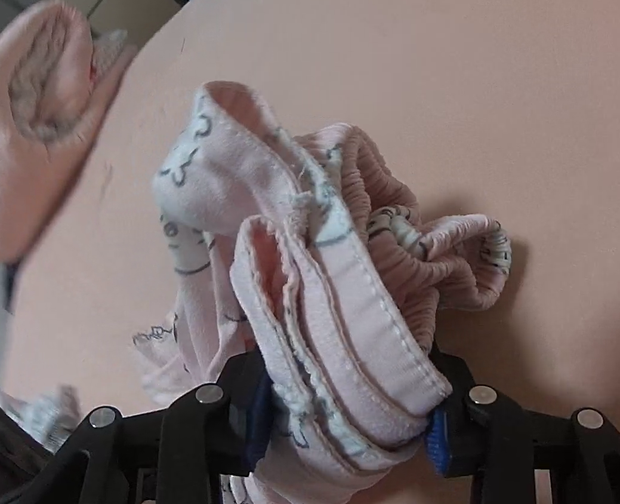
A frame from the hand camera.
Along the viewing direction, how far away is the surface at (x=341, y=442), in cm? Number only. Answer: 8
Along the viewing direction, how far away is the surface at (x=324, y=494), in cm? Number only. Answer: 10
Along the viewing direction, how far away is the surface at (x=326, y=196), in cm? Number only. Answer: 9
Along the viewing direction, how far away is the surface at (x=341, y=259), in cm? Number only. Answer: 9
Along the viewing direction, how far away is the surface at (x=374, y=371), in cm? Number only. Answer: 8
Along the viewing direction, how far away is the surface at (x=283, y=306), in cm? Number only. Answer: 9
